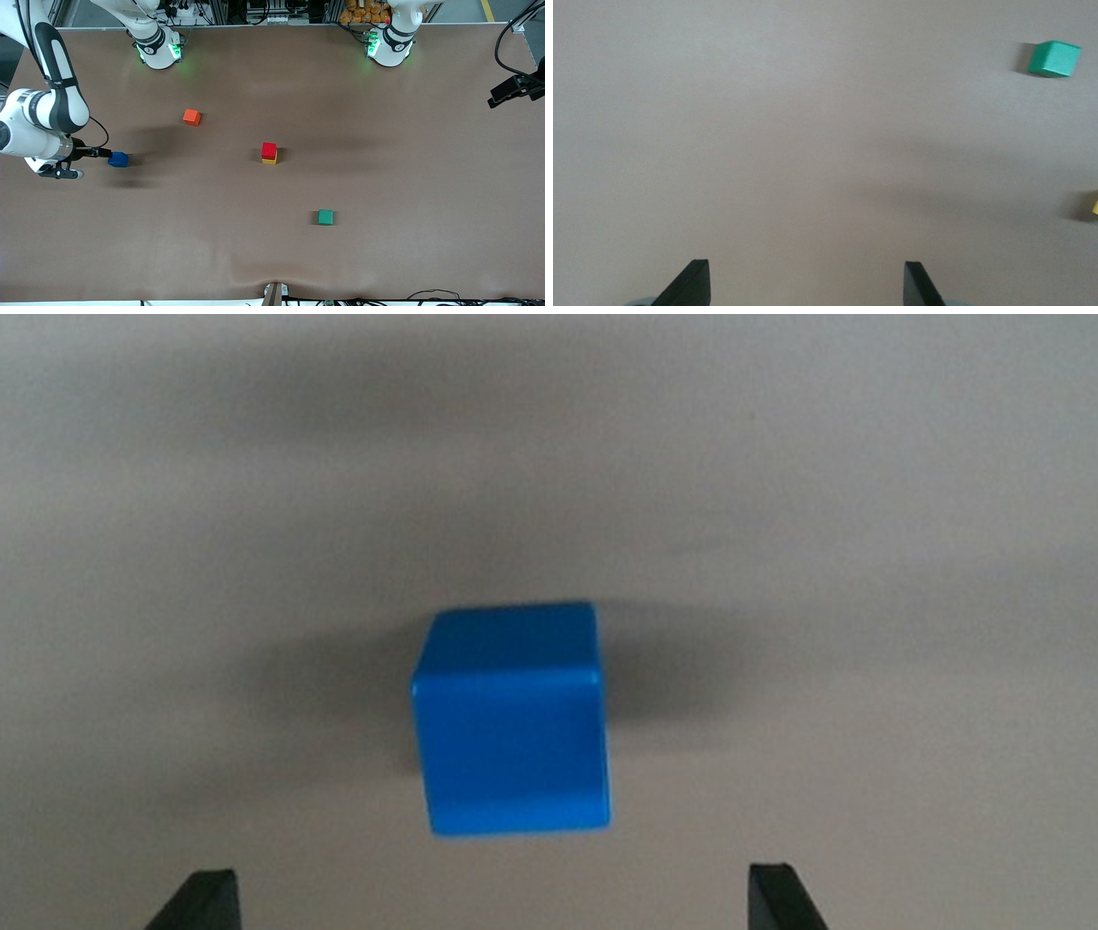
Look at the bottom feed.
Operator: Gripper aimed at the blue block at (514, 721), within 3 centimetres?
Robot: Yes.
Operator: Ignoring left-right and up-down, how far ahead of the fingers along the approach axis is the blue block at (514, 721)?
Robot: The blue block at (514, 721) lies ahead of the gripper tips, along the gripper axis, by 0.061 metres.
